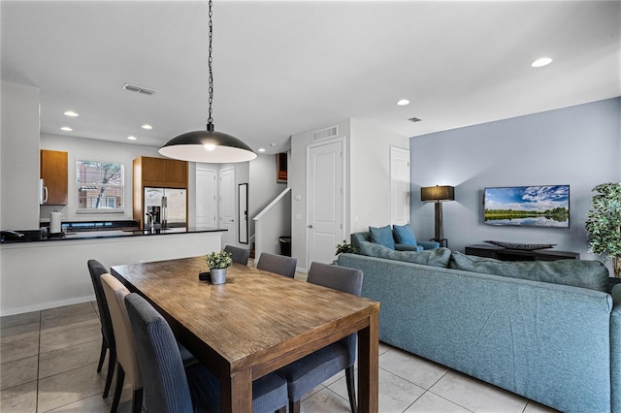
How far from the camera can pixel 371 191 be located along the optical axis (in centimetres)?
523

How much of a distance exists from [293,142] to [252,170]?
209 cm

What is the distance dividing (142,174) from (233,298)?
17.7ft

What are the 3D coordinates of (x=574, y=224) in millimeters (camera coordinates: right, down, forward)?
(3874, 263, 4316)

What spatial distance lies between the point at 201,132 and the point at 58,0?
1342 mm

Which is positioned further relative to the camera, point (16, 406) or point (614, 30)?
point (614, 30)

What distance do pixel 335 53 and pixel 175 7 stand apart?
4.47 ft

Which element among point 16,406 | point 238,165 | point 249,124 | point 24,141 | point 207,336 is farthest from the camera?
point 238,165

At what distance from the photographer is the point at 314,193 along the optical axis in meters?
5.40

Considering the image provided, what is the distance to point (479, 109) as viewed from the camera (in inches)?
174

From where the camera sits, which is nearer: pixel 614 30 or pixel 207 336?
pixel 207 336

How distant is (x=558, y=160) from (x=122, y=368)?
5.83 m

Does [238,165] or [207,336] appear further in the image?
[238,165]

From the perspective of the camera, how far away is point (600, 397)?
163 cm

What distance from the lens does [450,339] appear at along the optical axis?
2.19 meters

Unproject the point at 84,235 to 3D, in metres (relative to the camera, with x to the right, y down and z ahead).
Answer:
(-3.12, 0.40, 4.07)

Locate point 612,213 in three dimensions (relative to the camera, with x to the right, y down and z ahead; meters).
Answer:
(3.78, 0.09, 3.68)

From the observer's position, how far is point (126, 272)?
238 centimetres

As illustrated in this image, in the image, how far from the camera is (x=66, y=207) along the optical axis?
5.73 m

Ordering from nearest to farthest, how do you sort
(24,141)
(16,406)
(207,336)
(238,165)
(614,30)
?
(207,336)
(16,406)
(614,30)
(24,141)
(238,165)

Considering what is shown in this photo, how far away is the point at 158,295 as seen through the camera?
1.76 m

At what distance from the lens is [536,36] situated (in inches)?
98.8

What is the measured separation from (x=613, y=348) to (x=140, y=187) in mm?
6957
